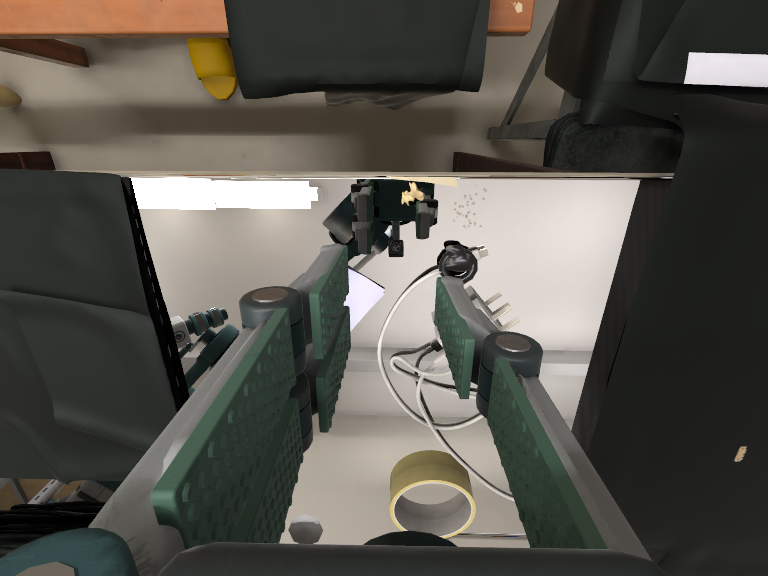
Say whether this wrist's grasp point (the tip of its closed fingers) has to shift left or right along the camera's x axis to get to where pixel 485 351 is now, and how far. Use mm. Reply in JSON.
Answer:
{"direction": "right", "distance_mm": 30}

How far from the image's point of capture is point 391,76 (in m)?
0.449

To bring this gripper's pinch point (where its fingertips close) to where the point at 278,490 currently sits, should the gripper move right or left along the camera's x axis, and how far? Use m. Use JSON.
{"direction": "left", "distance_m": 0.034}

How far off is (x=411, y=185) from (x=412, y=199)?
0.010 metres

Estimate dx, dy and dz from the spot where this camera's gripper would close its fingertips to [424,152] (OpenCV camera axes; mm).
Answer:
(102, -370, 779)

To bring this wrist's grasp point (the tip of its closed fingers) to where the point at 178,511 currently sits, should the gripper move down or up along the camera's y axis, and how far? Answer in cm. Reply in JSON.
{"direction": "down", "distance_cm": 1.9}

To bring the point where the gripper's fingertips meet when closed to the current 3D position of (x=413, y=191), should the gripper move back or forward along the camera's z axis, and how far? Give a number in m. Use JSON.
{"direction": "forward", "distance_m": 0.085}

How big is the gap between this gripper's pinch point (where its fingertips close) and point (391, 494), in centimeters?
27.1

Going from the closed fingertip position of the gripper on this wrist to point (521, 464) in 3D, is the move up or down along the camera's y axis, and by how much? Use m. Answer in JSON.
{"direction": "down", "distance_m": 0.031}

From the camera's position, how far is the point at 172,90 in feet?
3.006

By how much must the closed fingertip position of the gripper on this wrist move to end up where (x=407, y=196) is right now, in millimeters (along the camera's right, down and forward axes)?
(13, -80, 85)

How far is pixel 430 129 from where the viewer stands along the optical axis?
3.062 ft

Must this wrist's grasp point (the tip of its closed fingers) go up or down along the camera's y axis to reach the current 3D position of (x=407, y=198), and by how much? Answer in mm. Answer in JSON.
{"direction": "up", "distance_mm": 78}

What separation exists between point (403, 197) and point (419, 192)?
1.2cm

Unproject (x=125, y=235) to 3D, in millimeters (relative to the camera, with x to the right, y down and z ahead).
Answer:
(-195, -40, 274)

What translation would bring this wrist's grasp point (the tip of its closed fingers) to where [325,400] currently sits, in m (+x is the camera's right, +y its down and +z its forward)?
(-0.026, 0.029, -0.036)

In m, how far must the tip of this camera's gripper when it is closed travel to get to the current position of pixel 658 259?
0.212

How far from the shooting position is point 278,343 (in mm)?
103

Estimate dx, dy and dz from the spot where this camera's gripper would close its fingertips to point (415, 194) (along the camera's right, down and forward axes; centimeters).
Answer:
(1.8, -8.1, 8.4)
